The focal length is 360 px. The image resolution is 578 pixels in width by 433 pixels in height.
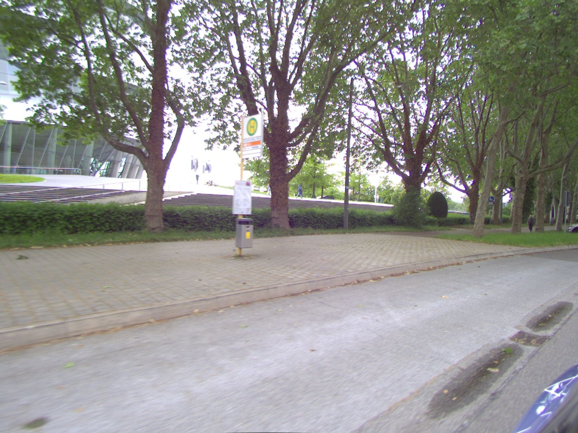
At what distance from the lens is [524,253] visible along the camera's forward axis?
14.1 m

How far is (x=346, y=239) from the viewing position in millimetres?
14654

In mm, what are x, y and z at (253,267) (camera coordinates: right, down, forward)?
(-765, 1029, 7556)

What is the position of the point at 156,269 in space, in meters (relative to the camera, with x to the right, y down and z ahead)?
(-2.56, 0.98, 6.83)

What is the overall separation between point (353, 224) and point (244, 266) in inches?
662

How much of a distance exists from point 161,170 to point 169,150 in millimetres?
1218

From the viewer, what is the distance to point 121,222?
13.3 metres

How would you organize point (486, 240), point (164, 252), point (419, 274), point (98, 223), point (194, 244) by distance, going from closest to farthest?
point (419, 274) → point (164, 252) → point (194, 244) → point (98, 223) → point (486, 240)

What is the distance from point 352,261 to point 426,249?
425 centimetres

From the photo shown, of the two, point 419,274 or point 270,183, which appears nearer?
point 419,274

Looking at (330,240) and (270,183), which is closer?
(330,240)

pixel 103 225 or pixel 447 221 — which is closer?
pixel 103 225

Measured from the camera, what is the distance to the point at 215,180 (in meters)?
53.2

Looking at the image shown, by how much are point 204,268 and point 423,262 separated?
581 cm

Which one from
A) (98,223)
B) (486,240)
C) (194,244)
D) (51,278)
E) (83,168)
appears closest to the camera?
(51,278)

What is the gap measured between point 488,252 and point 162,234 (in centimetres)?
1138

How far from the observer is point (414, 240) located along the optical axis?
15313 millimetres

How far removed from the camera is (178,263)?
7500 millimetres

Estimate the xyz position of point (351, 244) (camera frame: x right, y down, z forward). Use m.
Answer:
(2.19, 0.93, 12.77)

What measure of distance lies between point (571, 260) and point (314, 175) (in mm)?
41961

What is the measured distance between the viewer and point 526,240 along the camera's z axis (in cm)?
1592

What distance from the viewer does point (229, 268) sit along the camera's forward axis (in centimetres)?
727

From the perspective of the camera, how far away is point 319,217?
21.1 metres
